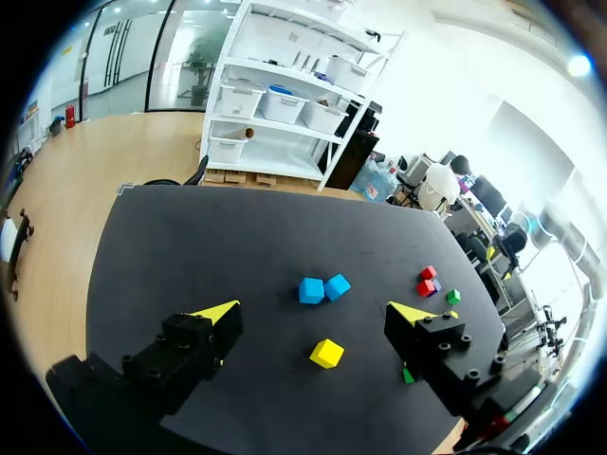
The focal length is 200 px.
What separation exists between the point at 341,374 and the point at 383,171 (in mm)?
2227

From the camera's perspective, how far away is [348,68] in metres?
1.062

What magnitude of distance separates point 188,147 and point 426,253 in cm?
222.5

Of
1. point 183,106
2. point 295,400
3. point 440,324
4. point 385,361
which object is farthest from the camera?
point 183,106

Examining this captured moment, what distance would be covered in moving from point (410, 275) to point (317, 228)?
263 mm

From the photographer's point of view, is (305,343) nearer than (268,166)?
Yes

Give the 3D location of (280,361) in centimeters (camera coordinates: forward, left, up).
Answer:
(22.1, 4.3, -17.2)

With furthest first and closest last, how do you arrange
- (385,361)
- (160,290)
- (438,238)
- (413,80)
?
(413,80)
(438,238)
(385,361)
(160,290)

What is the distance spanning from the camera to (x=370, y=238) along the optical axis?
48.2cm

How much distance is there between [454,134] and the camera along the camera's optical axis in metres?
2.405

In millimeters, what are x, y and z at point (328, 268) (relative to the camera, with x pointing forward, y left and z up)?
(364, -29, -68)

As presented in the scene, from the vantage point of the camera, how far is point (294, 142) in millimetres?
1906

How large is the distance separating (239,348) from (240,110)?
1.339m

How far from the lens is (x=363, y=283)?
0.374 metres

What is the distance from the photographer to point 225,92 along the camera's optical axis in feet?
3.051

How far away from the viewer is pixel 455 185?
1717mm

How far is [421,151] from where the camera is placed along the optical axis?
255.6cm

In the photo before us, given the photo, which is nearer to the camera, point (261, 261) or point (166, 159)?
point (261, 261)

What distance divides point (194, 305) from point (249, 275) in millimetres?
99

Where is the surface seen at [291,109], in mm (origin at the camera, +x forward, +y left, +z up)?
(1233, 152, 875)

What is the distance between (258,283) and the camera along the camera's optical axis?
0.946 ft

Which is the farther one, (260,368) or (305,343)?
(305,343)

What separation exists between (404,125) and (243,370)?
112.47 inches
